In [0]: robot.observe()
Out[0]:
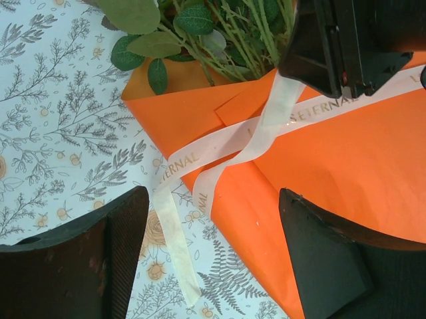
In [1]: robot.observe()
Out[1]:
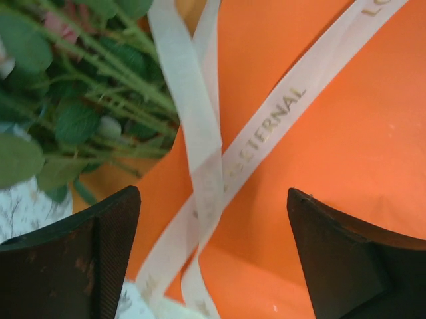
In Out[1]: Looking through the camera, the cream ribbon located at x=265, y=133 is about 17.8 cm away.
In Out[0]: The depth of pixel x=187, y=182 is 26.1 cm.
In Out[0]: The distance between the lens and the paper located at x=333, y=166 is 26.0 cm.
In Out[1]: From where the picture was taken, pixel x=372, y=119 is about 16.6 cm away.
